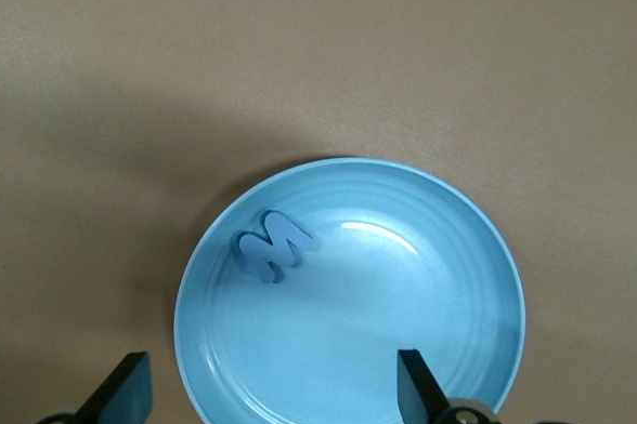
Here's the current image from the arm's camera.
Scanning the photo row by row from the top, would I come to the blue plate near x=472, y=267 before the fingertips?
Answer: Yes.
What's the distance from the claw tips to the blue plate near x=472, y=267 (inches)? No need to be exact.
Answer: 6 in.
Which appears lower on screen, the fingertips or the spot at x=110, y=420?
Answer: The spot at x=110, y=420.
